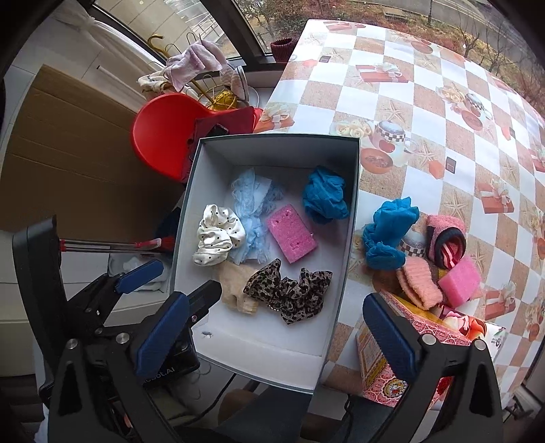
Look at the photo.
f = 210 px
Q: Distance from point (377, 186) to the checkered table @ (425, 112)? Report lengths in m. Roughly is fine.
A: 0.18m.
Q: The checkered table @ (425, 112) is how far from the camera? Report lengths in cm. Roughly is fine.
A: 25cm.
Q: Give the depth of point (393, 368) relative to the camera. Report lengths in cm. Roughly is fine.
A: 7cm.
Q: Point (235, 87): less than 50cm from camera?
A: No.
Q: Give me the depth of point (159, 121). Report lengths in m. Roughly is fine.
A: 0.56m.
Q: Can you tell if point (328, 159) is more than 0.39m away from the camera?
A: No.
